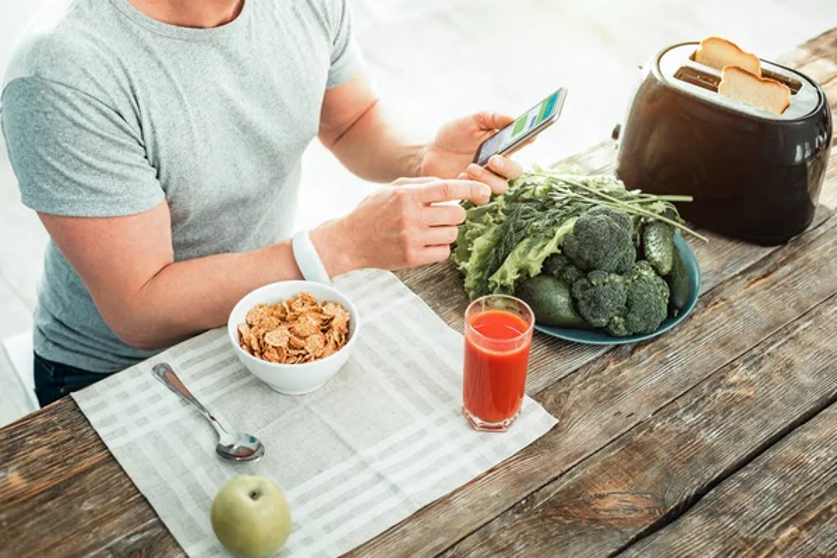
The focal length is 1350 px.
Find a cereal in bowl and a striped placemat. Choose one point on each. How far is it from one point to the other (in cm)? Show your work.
Cereal in bowl: pixel (295, 329), depth ≈ 133.4 cm
Striped placemat: pixel (311, 434), depth ≈ 130.4 cm
Offset in the image plane ≈ 10.2 cm
Depth offset = 133.4 − 130.4 = 3.0 cm
Straight-line distance = √(offset in the image plane² + depth offset²) = √(10.2² + 3.0²) = 10.6 cm
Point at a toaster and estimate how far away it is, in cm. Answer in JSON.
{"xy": [727, 147], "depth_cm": 153.3}
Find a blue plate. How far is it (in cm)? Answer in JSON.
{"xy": [634, 338], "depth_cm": 141.0}
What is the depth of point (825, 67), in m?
1.906
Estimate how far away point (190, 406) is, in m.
1.332
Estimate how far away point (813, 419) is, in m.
1.338
